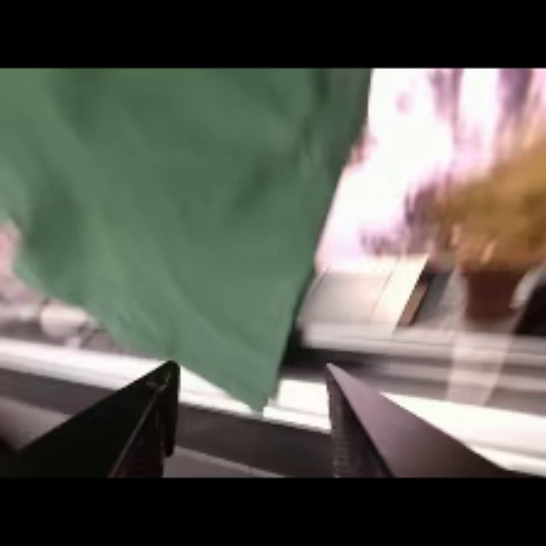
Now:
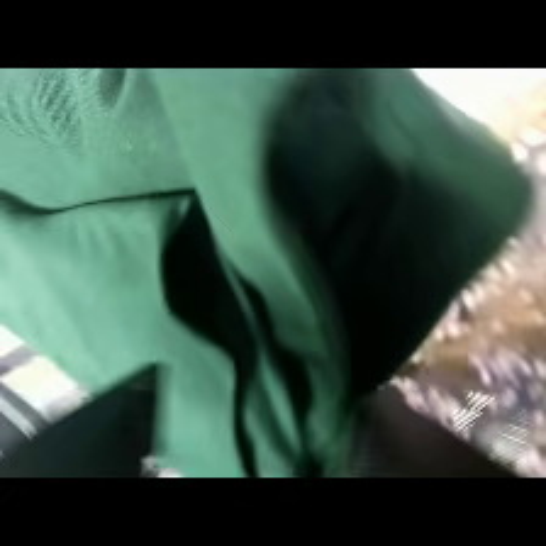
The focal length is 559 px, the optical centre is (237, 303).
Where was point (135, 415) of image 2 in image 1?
on the gripper
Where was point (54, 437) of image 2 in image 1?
on the gripper
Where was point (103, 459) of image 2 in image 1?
on the gripper
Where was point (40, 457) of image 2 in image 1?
on the gripper
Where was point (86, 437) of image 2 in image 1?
on the gripper
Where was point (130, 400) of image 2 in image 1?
on the gripper
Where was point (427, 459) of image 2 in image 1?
on the gripper
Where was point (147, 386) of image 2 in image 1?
on the gripper
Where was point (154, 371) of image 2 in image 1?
on the gripper
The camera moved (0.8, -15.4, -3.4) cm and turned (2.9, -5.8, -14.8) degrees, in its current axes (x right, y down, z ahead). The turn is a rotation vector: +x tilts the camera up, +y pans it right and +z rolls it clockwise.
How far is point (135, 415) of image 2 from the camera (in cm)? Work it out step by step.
Match in image 1: it moves with the camera, so can't triangulate
Depth ≈ 13.0 cm
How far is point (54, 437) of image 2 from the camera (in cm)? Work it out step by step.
Match in image 1: it moves with the camera, so can't triangulate
Depth ≈ 11.2 cm
